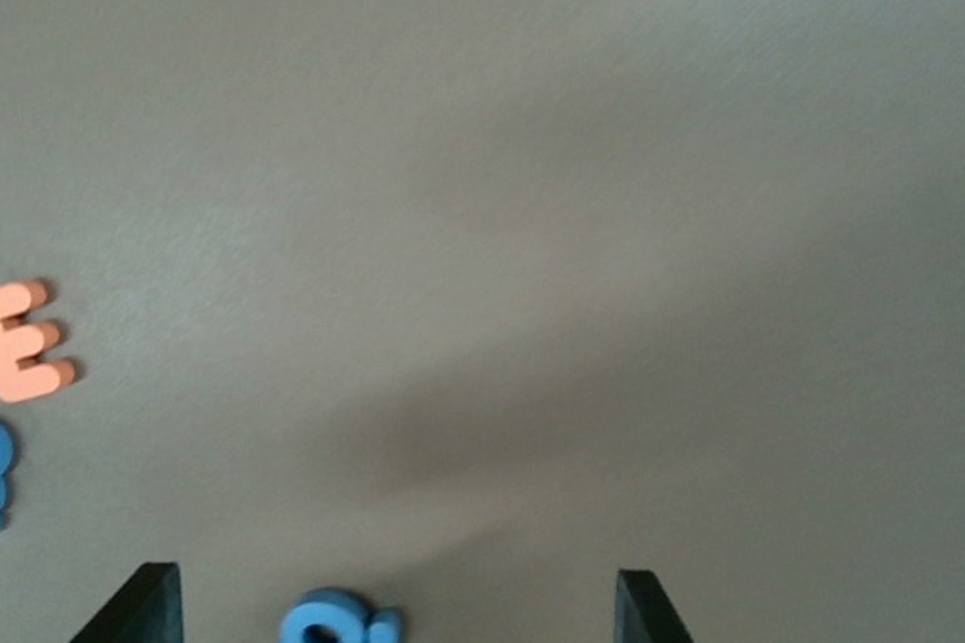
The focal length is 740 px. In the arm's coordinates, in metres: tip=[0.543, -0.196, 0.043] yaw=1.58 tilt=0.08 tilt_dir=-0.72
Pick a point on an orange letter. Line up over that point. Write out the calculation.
Orange letter: at (10, 345)
Spot straight below the gripper: (418, 516)
Offset right in the image ≈ -0.111 m
Offset up in the image ≈ 0.053 m
Image right, in the arm's axes = (cos(yaw), sin(yaw)) = (cos(1.58), sin(1.58)) = (-0.009, 1.000)
Image up, in the arm's axes = (-sin(yaw), cos(yaw)) = (-1.000, -0.009)
Move = offset right × image right + offset up × image up = -0.111 × (-0.009, 1.000) + 0.053 × (-1.000, -0.009) = (-0.052, -0.111) m
New position = tip + move = (0.543, -0.196) + (-0.052, -0.111) = (0.491, -0.307) m
Length of the move = √((-0.052)² + (-0.111)²) = 0.123 m
Lined up before the move (within 0.02 m)? 0.123 ≥ 0.02, so no
